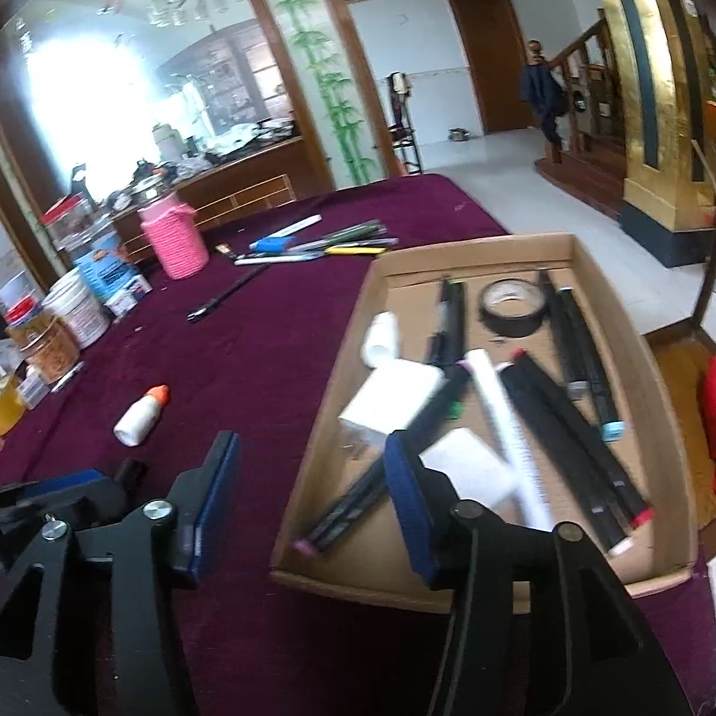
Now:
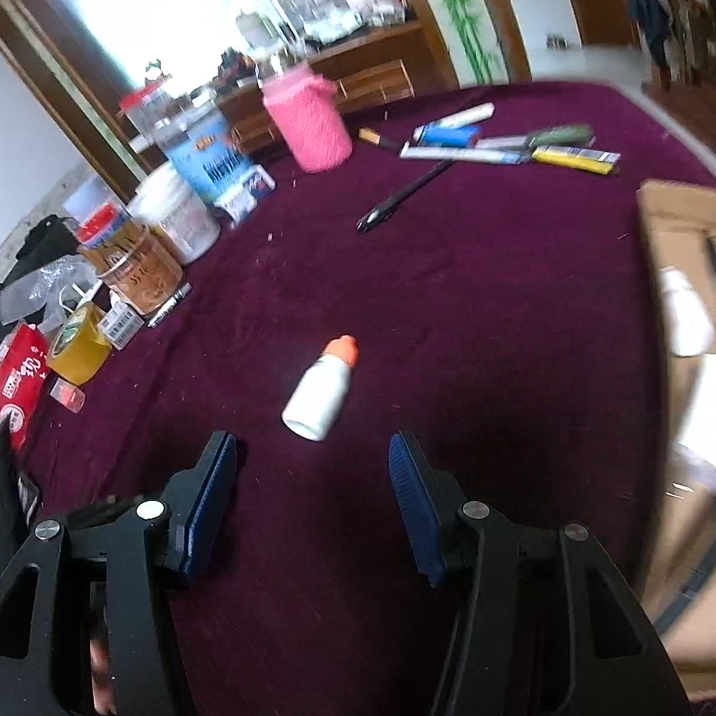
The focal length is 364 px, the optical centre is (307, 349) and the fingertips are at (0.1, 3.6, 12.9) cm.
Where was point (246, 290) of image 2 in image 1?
[116, 365]
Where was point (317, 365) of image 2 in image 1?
[138, 402]
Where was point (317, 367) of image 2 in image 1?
[138, 403]
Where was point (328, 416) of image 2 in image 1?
[140, 429]
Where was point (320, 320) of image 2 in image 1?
[154, 379]
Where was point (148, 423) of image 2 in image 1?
[45, 454]
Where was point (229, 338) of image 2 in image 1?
[101, 396]
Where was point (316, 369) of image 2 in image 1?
[137, 404]
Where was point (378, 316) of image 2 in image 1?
[187, 373]
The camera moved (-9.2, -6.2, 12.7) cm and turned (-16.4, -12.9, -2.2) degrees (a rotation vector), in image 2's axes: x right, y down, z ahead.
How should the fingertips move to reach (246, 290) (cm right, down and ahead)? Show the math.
Match in image 1: (116, 365)
Lens distortion: too large to triangulate
Depth by eye ≈ 34.5 cm
Right of the camera ≈ -5.9 cm
Down from the camera ≈ -5.7 cm
Offset = (right, down, depth) - fingertips = (-5.9, -5.7, 34.5) - (0.1, 3.6, 12.9) = (-6.0, -9.3, 21.6) cm
Is that point where the fingertips would close? no
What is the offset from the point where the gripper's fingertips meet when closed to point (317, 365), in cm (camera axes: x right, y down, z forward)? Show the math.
Match in image 1: (138, 402)
Lens distortion: too large to triangulate
Depth by eye ≈ 22.2 cm
Right of the camera = (x - centre x) · depth / focal length = (317 - 307) · 22.2 / 364 = 0.6 cm
Down from the camera = (y - centre y) · depth / focal length = (365 - 349) · 22.2 / 364 = 1.0 cm
Offset = (right, down, depth) - fingertips = (0.6, 1.0, 22.2) - (0.1, 3.6, 12.9) = (0.5, -2.6, 9.3) cm
Is that point where the fingertips would close? no
